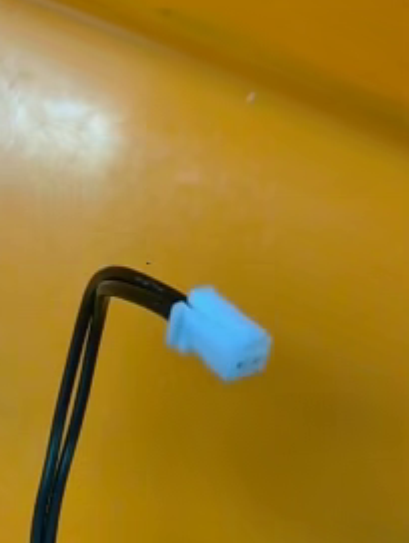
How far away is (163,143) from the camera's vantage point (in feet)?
0.488

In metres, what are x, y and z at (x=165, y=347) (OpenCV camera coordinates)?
(-0.007, 0.014, 0.148)

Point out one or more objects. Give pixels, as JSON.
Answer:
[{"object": "white plug", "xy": [219, 337]}]

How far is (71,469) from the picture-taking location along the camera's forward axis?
14.6 centimetres

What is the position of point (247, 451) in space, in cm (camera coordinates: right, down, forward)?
(0.8, 3.4, 14.9)

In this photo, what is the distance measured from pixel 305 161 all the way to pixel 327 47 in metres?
0.023

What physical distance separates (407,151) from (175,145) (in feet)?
0.138

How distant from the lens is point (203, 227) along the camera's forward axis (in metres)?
0.149

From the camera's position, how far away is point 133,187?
0.485 feet

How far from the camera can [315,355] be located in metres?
0.151

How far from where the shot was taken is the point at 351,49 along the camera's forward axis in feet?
0.439

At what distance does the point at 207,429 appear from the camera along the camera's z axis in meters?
0.148

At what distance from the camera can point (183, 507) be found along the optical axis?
0.147 m

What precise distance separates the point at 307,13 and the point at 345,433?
0.074 metres

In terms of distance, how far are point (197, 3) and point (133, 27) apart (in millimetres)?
17
